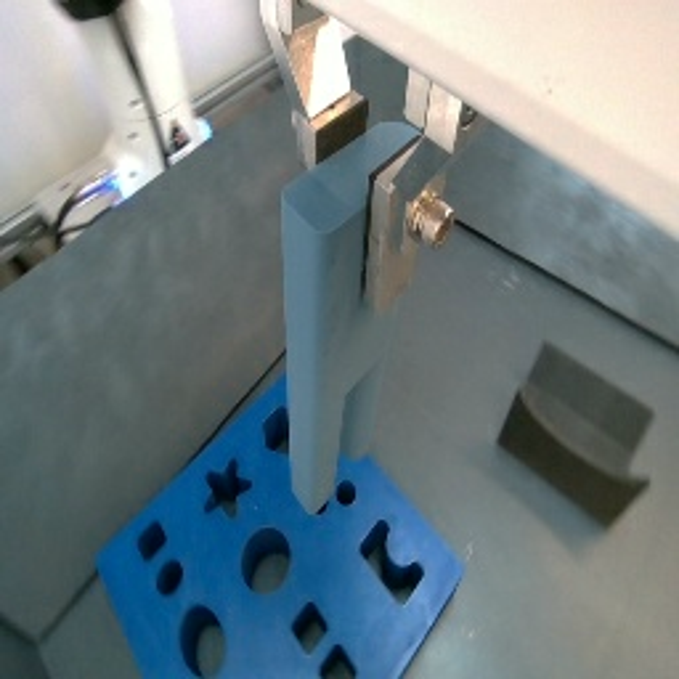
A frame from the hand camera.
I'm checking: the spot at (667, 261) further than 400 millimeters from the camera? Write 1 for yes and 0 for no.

1

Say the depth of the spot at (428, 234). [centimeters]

11.8 centimeters.

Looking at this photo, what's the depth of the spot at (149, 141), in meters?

0.551 meters.

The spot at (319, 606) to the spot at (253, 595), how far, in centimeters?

5.6 centimeters.

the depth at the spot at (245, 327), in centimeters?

49.6 centimeters.

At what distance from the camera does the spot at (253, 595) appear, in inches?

13.5 inches.

